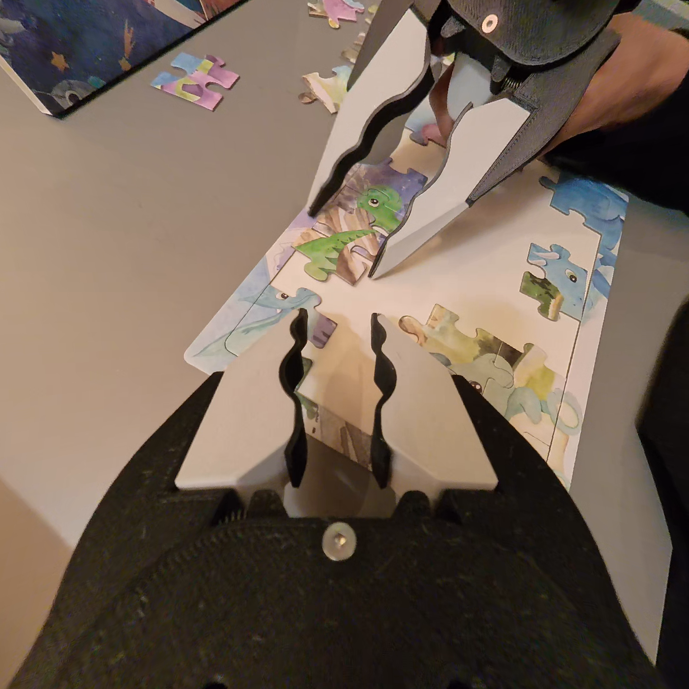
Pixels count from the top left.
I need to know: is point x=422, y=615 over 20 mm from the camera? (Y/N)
Y.
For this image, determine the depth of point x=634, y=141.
20.5 cm.
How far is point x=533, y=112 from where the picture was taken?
12.5 cm.
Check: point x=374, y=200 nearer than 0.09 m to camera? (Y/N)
N.
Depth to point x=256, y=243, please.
17.9 cm.
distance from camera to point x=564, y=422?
17.2 cm.
